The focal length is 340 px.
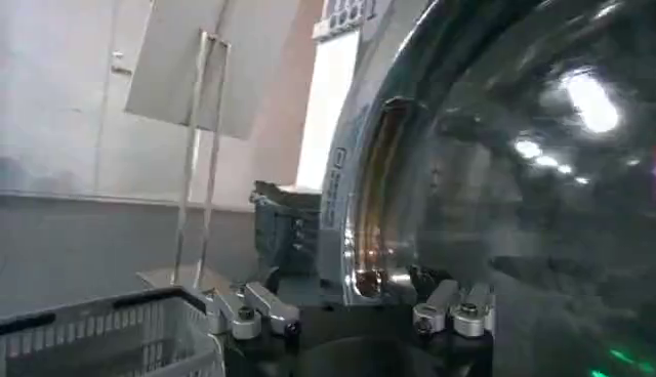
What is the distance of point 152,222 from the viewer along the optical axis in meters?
2.043

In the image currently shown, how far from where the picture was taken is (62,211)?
1.970m

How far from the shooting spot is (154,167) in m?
2.450

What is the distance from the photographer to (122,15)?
2.150 m

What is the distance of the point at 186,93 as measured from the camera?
121.8cm

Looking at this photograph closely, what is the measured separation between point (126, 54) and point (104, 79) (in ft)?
0.710

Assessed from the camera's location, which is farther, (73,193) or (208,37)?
(73,193)

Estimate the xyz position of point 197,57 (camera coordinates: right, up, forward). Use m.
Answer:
(-0.478, 0.487, 1.197)

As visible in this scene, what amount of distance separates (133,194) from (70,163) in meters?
0.417

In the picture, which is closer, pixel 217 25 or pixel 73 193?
pixel 217 25

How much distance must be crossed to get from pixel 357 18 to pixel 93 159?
191.1cm

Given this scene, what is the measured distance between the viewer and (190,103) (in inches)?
48.79

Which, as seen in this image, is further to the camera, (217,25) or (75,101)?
(75,101)

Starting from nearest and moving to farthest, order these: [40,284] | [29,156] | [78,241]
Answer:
[40,284] → [78,241] → [29,156]

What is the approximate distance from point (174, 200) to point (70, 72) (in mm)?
1029

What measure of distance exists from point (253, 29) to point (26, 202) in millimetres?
1857

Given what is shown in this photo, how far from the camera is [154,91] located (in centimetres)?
115.5

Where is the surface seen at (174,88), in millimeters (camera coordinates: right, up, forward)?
(-554, 375, 1189)

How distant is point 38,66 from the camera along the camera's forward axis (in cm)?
200.0

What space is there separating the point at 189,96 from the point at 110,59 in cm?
141.4

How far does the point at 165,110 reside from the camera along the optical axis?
1195 mm

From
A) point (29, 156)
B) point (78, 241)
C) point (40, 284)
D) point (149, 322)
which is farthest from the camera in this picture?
point (29, 156)

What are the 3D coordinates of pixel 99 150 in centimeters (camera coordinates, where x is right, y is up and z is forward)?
(-155.2, 30.2, 224.8)
